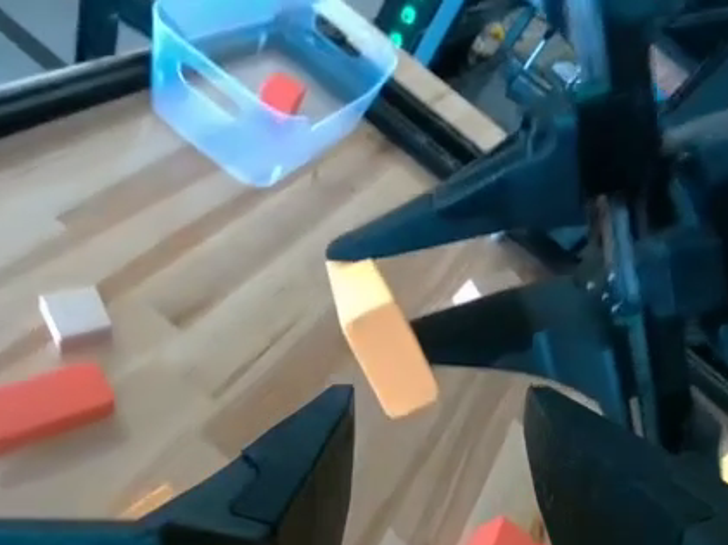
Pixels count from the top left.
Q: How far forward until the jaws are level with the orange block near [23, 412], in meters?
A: 0.147 m along the approach axis.
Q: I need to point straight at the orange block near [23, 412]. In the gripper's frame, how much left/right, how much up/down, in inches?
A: It's 7.8 in left and 3.3 in down.
